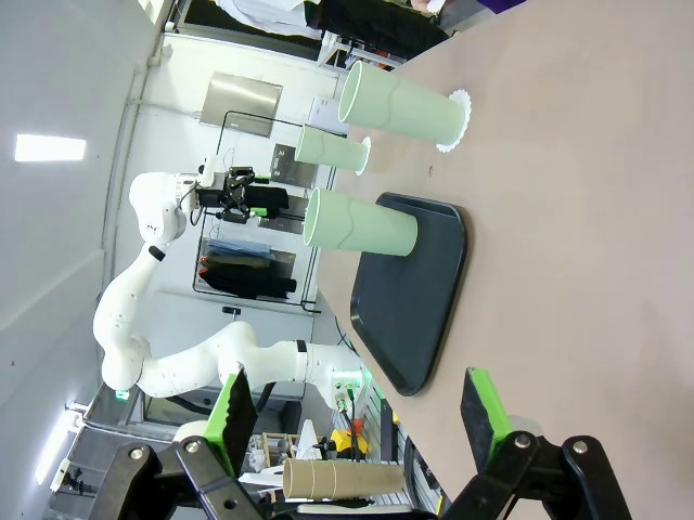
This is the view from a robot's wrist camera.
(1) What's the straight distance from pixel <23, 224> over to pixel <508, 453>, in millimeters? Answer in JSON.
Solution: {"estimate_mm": 2931}
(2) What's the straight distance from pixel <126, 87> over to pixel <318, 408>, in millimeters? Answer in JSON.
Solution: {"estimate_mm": 3824}
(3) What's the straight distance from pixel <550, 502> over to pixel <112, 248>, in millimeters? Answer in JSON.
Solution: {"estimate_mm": 4488}
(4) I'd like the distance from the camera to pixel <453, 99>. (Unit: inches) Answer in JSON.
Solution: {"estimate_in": 21}
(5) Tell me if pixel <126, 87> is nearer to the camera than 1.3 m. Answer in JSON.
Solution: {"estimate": false}
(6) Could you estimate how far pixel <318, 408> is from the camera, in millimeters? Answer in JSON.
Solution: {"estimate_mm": 3904}
